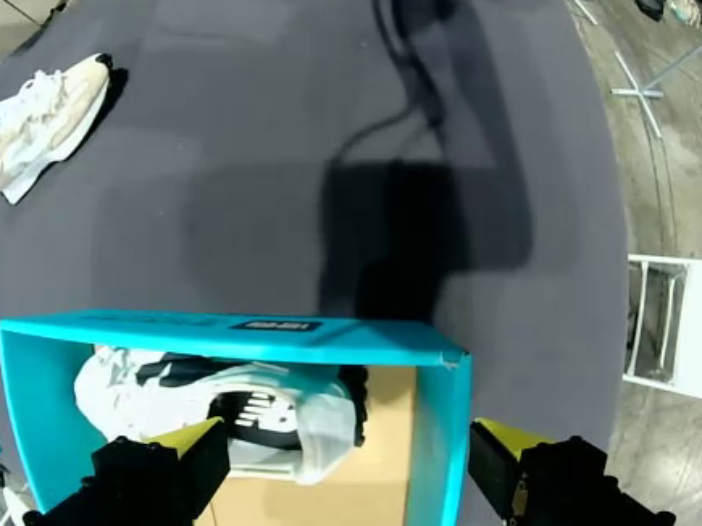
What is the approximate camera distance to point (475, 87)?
0.303m

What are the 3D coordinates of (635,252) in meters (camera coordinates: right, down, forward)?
(1.125, -0.074, 1.009)

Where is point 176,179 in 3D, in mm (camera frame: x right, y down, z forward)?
(-180, -90, 315)

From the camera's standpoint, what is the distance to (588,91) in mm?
297

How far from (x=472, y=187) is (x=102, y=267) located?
40.0cm

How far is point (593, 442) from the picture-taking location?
0.266m

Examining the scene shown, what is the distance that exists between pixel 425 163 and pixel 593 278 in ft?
0.668

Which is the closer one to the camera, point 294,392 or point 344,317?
point 294,392

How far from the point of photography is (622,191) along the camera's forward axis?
0.936 ft

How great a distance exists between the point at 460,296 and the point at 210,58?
0.378 m

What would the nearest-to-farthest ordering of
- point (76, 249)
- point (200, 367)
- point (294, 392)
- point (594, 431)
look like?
point (294, 392)
point (200, 367)
point (594, 431)
point (76, 249)

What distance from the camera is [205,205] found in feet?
1.018

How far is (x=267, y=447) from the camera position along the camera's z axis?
22.6cm

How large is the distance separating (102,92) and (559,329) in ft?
1.964

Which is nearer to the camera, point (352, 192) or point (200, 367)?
point (200, 367)

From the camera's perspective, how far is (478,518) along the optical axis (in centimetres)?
26.4

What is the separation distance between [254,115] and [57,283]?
329mm

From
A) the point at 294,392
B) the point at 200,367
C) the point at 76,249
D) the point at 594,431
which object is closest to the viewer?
the point at 294,392

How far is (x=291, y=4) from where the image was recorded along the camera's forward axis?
32.6 cm

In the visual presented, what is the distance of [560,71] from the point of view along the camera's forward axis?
0.300 m

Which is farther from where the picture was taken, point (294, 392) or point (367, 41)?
point (367, 41)

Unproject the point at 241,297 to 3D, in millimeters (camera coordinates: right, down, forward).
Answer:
(-101, 31, 301)

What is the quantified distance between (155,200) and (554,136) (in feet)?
1.384
